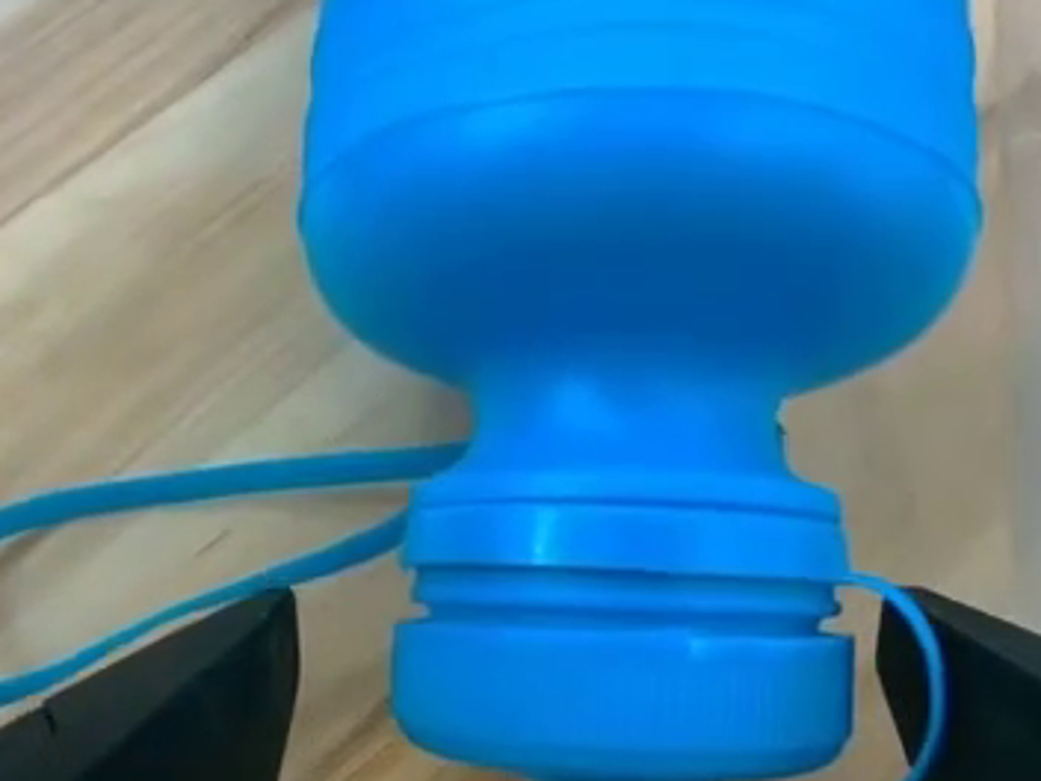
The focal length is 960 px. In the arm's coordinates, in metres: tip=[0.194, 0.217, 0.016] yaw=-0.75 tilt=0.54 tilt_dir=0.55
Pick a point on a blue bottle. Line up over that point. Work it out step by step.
Blue bottle: at (640, 300)
Where the gripper would land: (600, 624)
Error right in the picture ≈ -0.005 m (as if seen from straight overhead; perspective puts the point's pixel right of the landing spot)
Error up in the picture ≈ 0.026 m
Picture right, in the arm's axes = (cos(yaw), sin(yaw)) = (cos(-0.75), sin(-0.75)) = (0.732, -0.682)
Picture up, in the arm's axes = (-sin(yaw), cos(yaw)) = (0.682, 0.732)
Move = error right × picture right + error up × picture up = -0.005 × (0.732, -0.682) + 0.026 × (0.682, 0.732) = (0.014, 0.022) m
Goal = tip + move = (0.194, 0.217) + (0.014, 0.022) = (0.208, 0.239) m
Length of the move = √(0.014² + 0.022²) = 0.026 m
Already lined up (within 0.02 m)? 0.026 ≥ 0.02, so no
